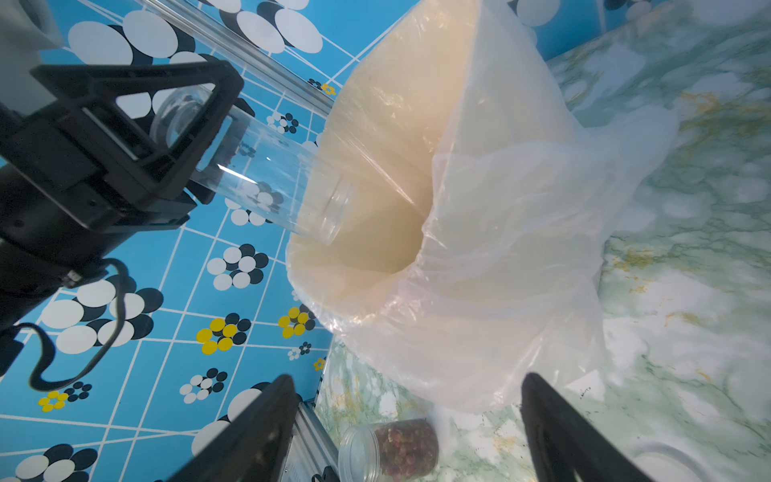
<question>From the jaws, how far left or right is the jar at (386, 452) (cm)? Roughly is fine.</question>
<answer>Looks like 2 centimetres to the left.</answer>
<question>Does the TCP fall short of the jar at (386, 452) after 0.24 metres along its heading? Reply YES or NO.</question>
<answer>NO</answer>
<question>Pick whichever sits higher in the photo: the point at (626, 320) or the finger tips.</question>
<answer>The point at (626, 320) is higher in the photo.</answer>
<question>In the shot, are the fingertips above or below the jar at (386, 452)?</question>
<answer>The fingertips appear above the jar at (386, 452) in the shot.</answer>
